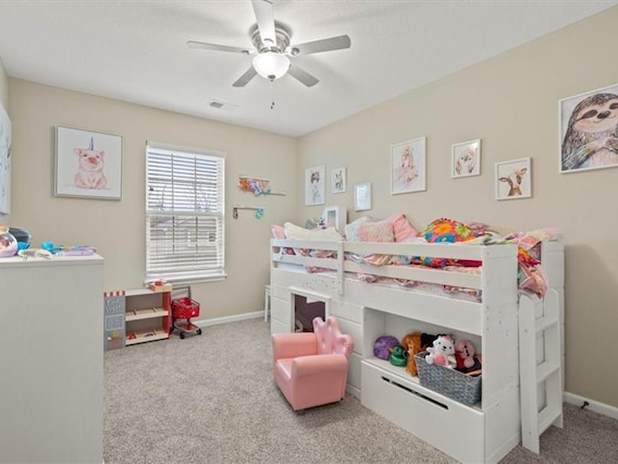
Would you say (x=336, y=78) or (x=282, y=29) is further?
(x=336, y=78)

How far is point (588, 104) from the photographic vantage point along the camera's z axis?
2.12 metres

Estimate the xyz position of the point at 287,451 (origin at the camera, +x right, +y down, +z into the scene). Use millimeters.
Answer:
(-110, 1127, 1686)

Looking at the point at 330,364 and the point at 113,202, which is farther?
the point at 113,202

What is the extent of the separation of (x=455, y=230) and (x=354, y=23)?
5.13 feet

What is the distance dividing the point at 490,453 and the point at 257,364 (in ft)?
5.87

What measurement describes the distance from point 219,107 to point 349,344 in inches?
114

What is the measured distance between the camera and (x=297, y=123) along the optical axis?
4.21 metres

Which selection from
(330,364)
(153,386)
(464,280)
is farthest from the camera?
(153,386)

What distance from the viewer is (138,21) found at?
7.07 feet

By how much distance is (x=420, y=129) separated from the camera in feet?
10.3

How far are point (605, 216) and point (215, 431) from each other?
2.68 m

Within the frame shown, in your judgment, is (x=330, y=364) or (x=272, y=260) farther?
(x=272, y=260)

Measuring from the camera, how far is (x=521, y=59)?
2437 millimetres

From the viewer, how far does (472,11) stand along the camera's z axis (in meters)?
2.06

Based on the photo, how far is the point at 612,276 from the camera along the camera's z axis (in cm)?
205

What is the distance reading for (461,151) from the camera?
110 inches

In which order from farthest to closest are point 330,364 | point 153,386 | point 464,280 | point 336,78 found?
point 336,78 > point 153,386 > point 330,364 > point 464,280

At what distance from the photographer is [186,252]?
391 centimetres

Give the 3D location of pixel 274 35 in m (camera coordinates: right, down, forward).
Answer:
(-0.21, -1.21, 2.02)

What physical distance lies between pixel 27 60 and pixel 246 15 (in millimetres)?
1965

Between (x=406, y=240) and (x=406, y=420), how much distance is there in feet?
4.99

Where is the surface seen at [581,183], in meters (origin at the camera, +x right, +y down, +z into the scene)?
(1.78, -0.32, 2.16)
